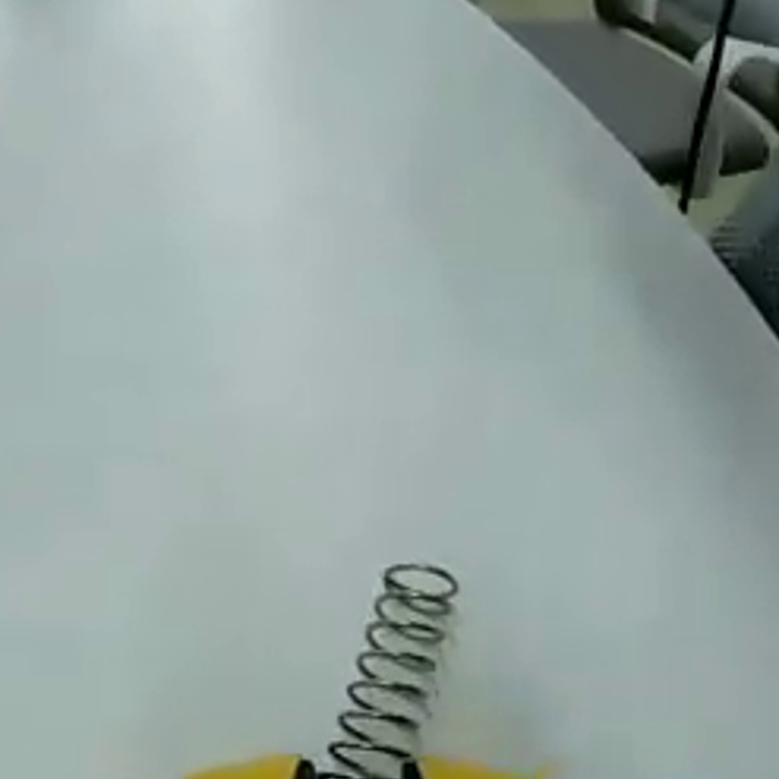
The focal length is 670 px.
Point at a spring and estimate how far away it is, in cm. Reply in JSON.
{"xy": [392, 679], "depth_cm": 13.3}
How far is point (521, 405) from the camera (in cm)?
17.0
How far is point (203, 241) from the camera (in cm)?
21.0
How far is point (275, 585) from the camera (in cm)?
14.4
